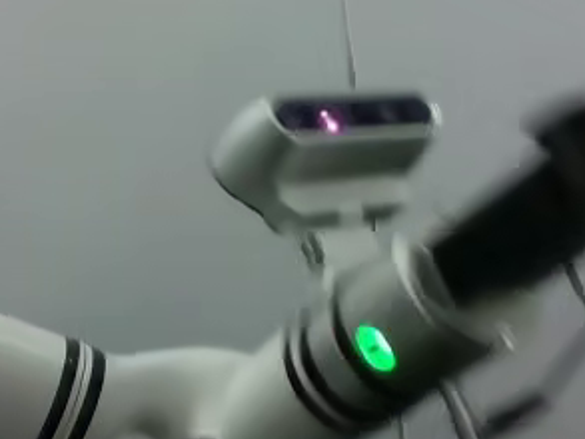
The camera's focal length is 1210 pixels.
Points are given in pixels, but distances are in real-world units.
The point at [32, 164] and the point at [230, 40] sit about 14.1 cm from each other.
Seen from the camera, the point at [34, 256] lies at a depth of 72.1 cm.
From the look of it, the point at [434, 422] is 74.3 cm from the camera.
distance from the point at [434, 422] to the point at [34, 256] is roughly 26.4 cm
